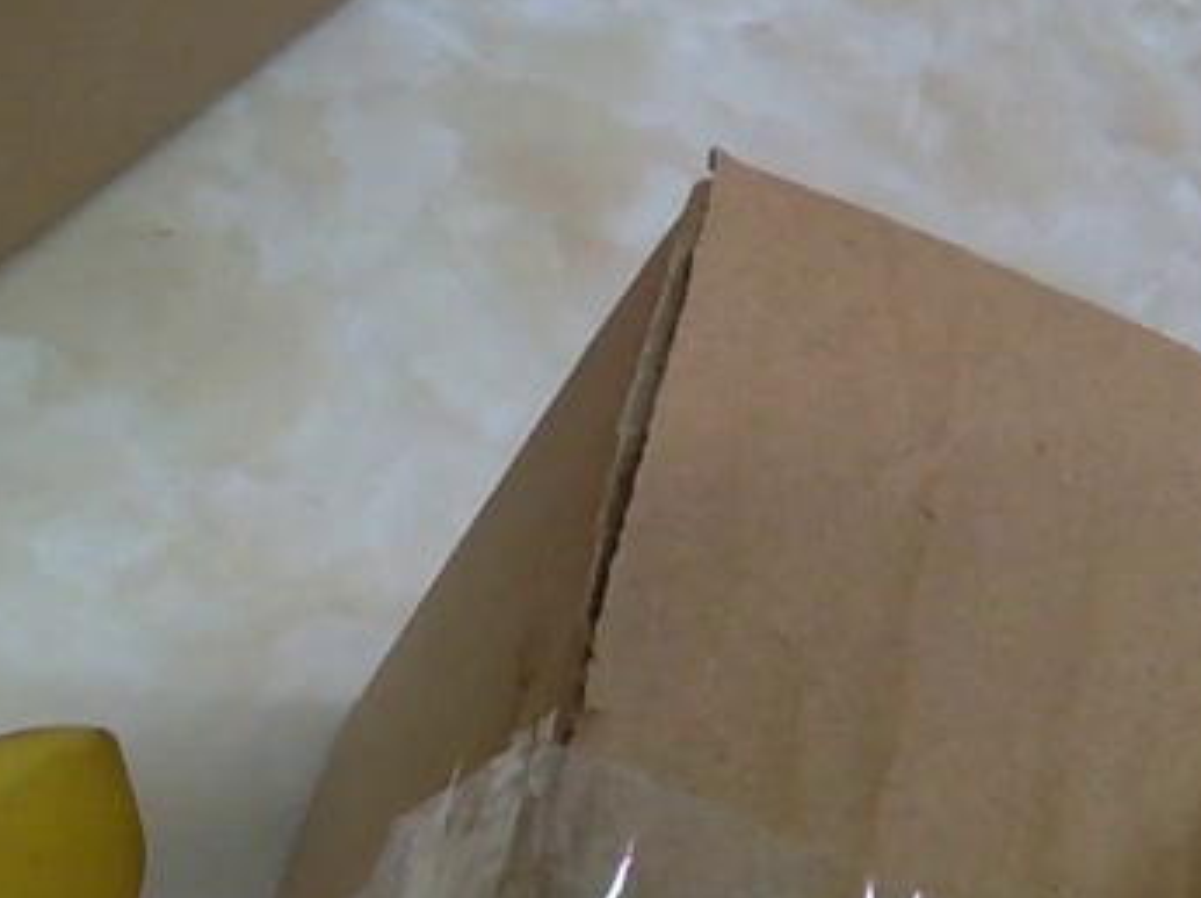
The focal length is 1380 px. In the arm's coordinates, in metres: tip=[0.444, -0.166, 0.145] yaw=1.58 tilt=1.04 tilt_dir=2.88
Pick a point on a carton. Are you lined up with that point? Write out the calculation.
Carton: at (878, 548)
Going straight down, the gripper lands at: (740, 807)
Error right in the image: about 0.004 m
Error up in the image: about 0.015 m
Image right, in the arm's axes = (cos(yaw), sin(yaw)) = (cos(1.58), sin(1.58)) = (-0.009, 1.000)
Image up, in the arm's axes = (-sin(yaw), cos(yaw)) = (-1.000, -0.009)
Move = error right * image right + error up * image up = 0.004 * (-0.009, 1.000) + 0.015 * (-1.000, -0.009) = (-0.015, 0.004) m
Goal = tip + move = (0.444, -0.166) + (-0.015, 0.004) = (0.429, -0.162) m
Distance to move = sqrt((-0.015)^2 + 0.004^2) = 0.016 m
Lined up (within 0.02 m)? 0.016 < 0.02, so yes
